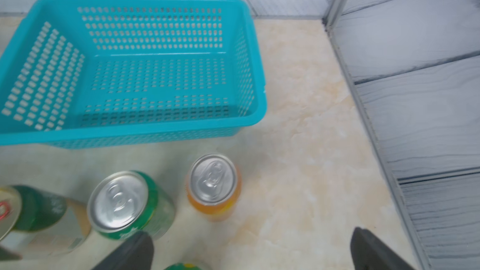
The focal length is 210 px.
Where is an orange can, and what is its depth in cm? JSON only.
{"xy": [214, 182], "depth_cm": 22.3}
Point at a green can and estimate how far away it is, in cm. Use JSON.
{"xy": [129, 206], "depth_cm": 20.4}
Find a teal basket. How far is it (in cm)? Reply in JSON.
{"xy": [117, 69], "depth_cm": 41.5}
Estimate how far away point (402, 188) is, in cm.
39.5
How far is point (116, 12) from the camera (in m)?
0.374
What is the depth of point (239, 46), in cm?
39.8
